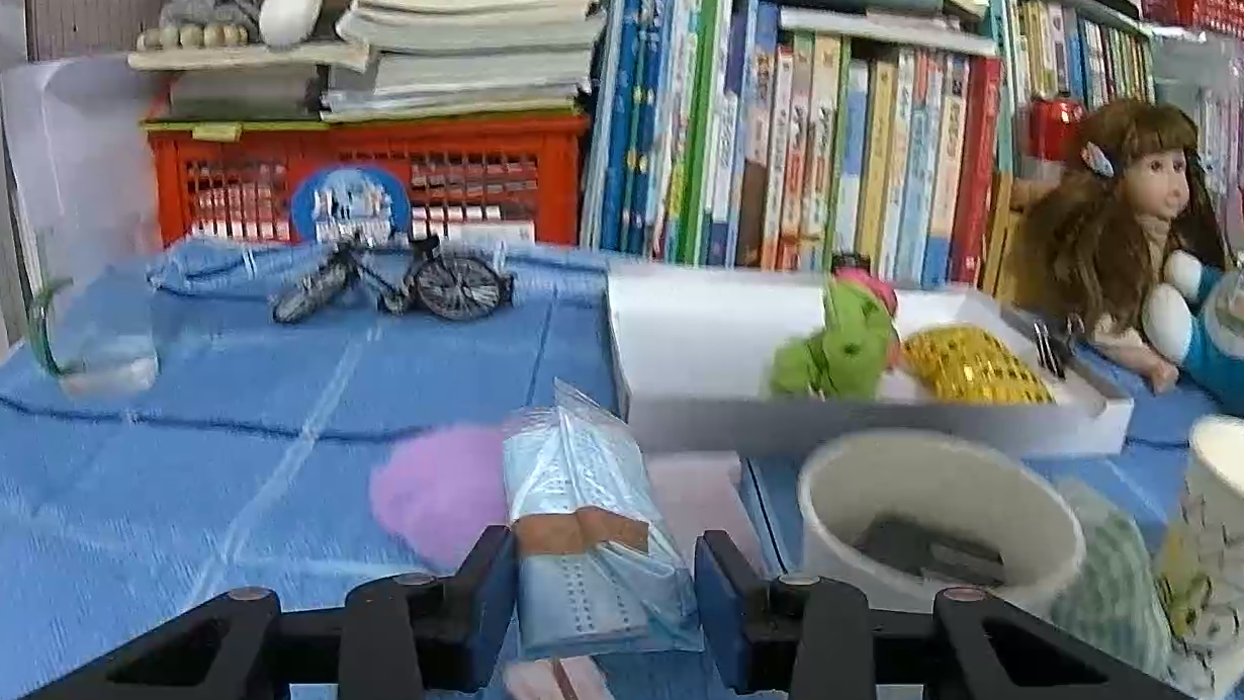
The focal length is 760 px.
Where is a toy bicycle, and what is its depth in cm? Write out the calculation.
Position in the image: (461, 289)
Edge pixels: (298, 279), (512, 277)
Size in pixels = √((512 − 298)² + (279 − 277)²) = 214 px
Real size ≈ 15.9 cm
Depth = focal length × real size / size in pixels = 760 × 15.9 / 214 = 56.5 cm
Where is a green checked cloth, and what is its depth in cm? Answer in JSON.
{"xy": [1113, 609], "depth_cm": 20.1}
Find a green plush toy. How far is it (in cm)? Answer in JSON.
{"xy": [843, 358], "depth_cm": 38.4}
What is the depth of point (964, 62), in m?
0.58
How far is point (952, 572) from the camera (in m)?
0.18
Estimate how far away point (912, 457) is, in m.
0.20
